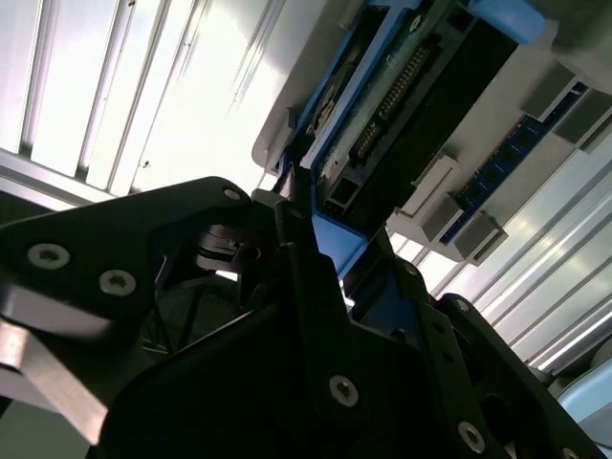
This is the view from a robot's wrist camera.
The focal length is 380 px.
Operator: Tell me the distance from the viewpoint to the spot at column 555, row 300. (in cm) Number only.
Robot: 36.8
Operator: How far is the spot at column 492, row 176 from where the picture was taken, in cm? Number only.
Robot: 26.9
Operator: camera-to-spot at column 160, row 151 minus camera-to-spot at column 111, row 368, in cm? Number only.
Robot: 21.5
